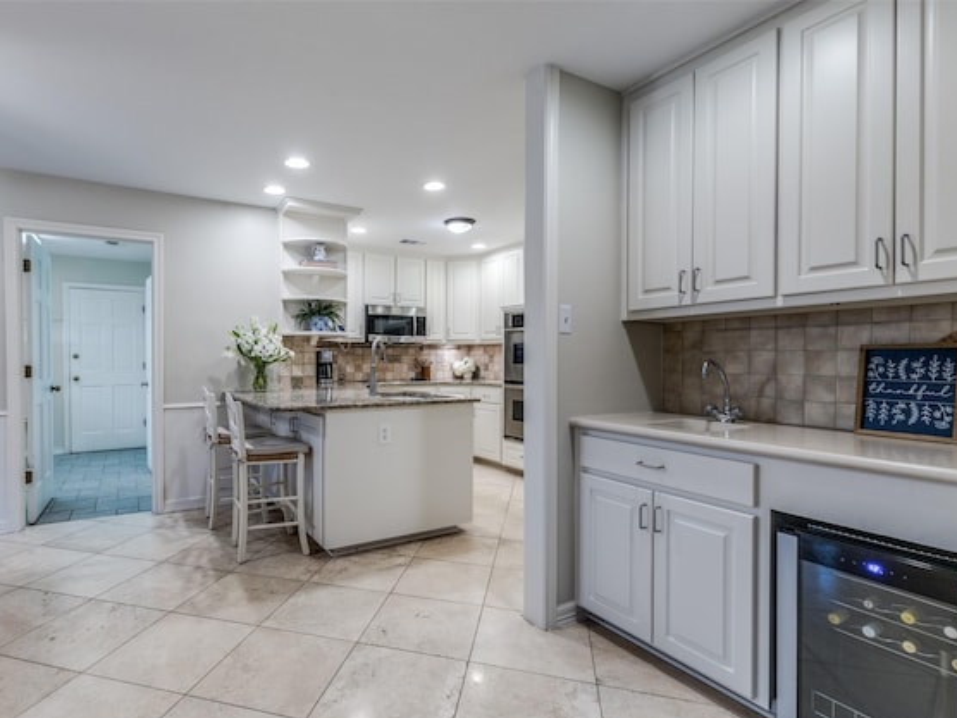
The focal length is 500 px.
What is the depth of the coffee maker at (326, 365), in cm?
471.1
